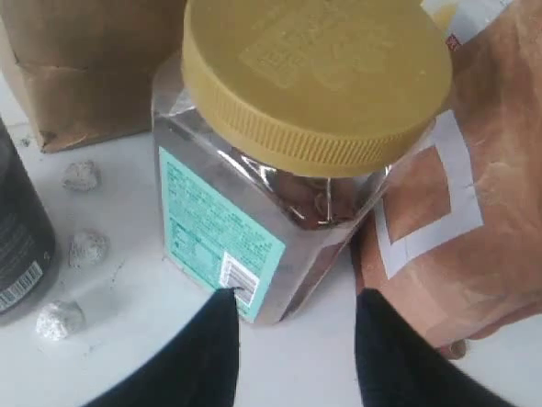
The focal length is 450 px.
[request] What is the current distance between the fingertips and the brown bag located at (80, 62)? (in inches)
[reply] The fingertips are 7.0 in from the brown bag located at (80, 62).
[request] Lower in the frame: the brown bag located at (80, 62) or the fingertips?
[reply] The fingertips are lower in the frame.
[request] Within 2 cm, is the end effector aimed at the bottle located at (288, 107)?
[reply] No
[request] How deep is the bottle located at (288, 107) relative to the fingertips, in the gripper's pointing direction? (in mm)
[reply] Close to 37 mm.
